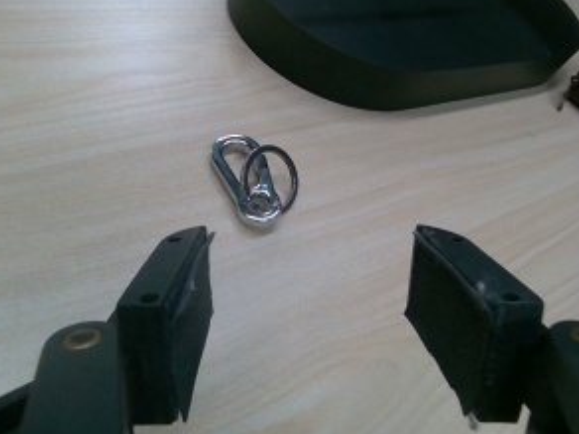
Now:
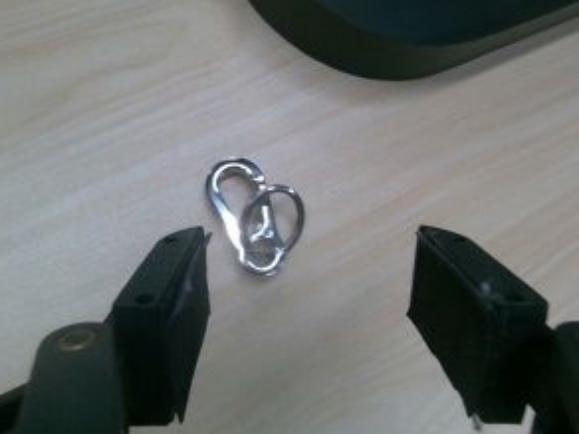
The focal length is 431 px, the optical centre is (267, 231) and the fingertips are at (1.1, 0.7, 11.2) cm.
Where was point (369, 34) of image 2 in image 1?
[346, 56]
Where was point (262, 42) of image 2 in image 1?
[260, 72]
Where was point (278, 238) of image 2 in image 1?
[275, 195]
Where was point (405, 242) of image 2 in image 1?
[389, 222]
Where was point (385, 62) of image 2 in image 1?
[360, 90]
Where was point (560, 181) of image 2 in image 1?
[519, 195]
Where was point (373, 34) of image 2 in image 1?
[349, 56]
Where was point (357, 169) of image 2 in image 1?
[342, 163]
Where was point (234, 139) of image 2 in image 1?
[236, 128]
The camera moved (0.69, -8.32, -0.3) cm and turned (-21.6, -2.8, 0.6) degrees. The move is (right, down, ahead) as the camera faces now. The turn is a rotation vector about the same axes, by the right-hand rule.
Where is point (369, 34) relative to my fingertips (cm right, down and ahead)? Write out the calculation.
Same point in image 1: (346, 56)
Lens distortion: small
Corrected for the turn = (346, 56) rotated by (21.6, 2.8, -0.6) degrees = (391, -186)
Shift in y = -186 - 34 = -220 px
Pixels from centre = -186 - 231 = -417 px
Depth = (focal length · move down - pixels from centre · move ahead) / shift = (431 · (-8.32) - (-417) · (-0.3)) / (-220) = (-3585.92 - 125.1) / (-220) = -3711.02 / (-220) = 16.9 cm
Right of the camera = (x - centre x) · depth / focal length = (369 - 267) · 16.9 / 431 = 4.0 cm
Down from the camera = (y - centre y) · depth / focal length = (34 - 231) · 16.9 / 431 = -7.7 cm
From the fingertips = (right, down, depth) - fingertips = (4.0, -7.7, 16.9) - (1.1, 0.7, 11.2) = (2.9, -8.4, 5.7) cm
Is that point where the fingertips would close? no
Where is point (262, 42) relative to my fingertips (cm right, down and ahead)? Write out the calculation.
Same point in image 1: (260, 72)
Lens distortion: small
Corrected for the turn = (260, 72) rotated by (21.6, 2.8, -0.6) degrees = (279, -155)
Shift in y = -155 - 42 = -197 px
Pixels from centre = -155 - 231 = -386 px
Depth = (focal length · move down - pixels from centre · move ahead) / shift = (431 · (-8.32) - (-386) · (-0.3)) / (-197) = (-3585.92 - 115.8) / (-197) = -3701.72 / (-197) = 18.8 cm
Right of the camera = (x - centre x) · depth / focal length = (262 - 267) · 18.8 / 431 = -0.2 cm
Down from the camera = (y - centre y) · depth / focal length = (42 - 231) · 18.8 / 431 = -8.2 cm
From the fingertips = (right, down, depth) - fingertips = (-0.2, -8.2, 18.8) - (1.1, 0.7, 11.2) = (-1.3, -8.9, 7.6) cm
Is that point where the fingertips would close? no
